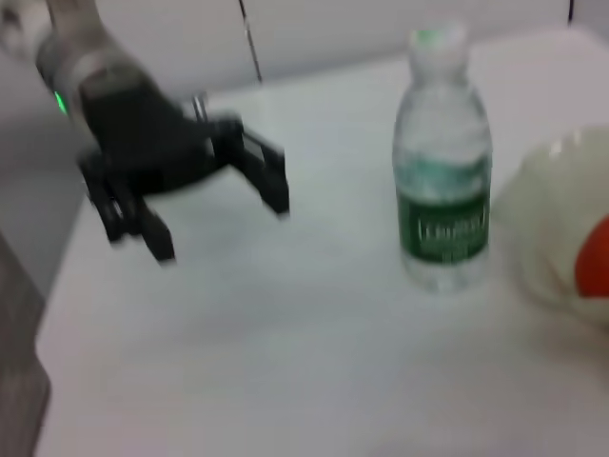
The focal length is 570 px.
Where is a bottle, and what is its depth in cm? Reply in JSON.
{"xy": [442, 145], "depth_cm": 33.6}
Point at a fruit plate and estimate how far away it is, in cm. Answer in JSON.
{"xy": [555, 200], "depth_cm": 42.4}
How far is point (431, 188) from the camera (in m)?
0.348
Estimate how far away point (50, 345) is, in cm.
42.2
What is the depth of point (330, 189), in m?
0.535
